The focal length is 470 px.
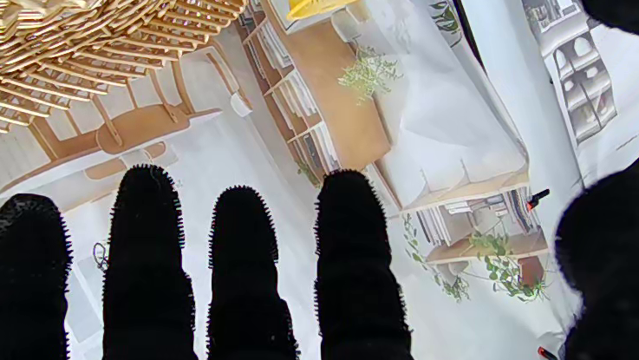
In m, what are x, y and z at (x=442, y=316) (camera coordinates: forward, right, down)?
(1.157, 0.277, 0.313)

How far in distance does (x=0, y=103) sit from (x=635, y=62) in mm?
3188

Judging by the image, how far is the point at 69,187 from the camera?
623 millimetres

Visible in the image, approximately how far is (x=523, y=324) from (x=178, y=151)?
1.034 m

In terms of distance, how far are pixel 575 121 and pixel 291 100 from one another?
1823mm

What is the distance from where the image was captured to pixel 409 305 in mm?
1099

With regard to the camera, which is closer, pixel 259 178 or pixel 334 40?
pixel 259 178

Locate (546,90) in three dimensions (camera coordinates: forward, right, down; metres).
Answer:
(2.246, 0.994, -0.401)

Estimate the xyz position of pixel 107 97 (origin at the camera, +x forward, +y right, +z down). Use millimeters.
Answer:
(701, -331, -129)

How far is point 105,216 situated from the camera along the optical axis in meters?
0.647

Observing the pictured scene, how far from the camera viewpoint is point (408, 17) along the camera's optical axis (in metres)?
1.185

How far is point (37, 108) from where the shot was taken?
336 millimetres

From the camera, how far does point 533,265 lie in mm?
1385

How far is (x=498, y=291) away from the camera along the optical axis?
50.90 inches

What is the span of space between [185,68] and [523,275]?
1.043 m

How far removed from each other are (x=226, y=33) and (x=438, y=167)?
0.606 meters

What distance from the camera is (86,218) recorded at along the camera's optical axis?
62.7 centimetres

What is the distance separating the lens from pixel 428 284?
1.152 meters

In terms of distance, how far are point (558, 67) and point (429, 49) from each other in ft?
4.650

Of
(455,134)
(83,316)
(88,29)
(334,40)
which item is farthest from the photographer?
(455,134)

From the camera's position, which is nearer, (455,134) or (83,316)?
(83,316)

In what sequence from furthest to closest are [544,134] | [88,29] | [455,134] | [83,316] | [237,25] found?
[544,134], [455,134], [237,25], [83,316], [88,29]
